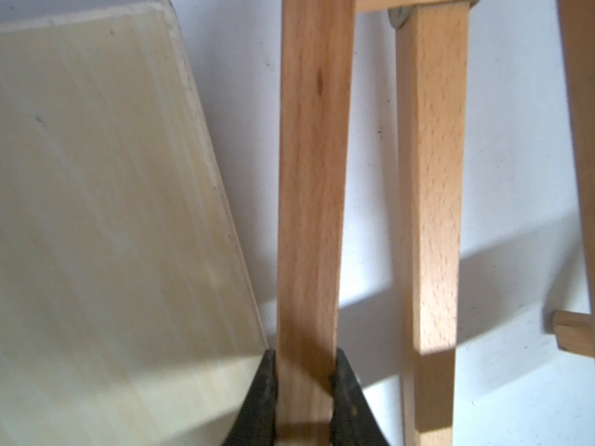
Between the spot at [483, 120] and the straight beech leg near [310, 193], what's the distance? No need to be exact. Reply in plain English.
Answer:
I get 11 centimeters.
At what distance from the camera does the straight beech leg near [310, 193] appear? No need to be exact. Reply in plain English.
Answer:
7 centimeters or so.
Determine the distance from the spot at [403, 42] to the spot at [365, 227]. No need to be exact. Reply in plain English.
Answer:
Around 7 centimeters.
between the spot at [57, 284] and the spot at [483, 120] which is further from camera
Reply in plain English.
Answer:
the spot at [483, 120]
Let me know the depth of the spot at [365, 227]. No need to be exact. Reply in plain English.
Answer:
Depth: 12 centimeters.
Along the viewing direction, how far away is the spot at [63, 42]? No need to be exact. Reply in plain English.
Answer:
I'd say 8 centimeters.
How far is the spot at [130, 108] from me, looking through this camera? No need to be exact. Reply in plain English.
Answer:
About 8 centimeters.
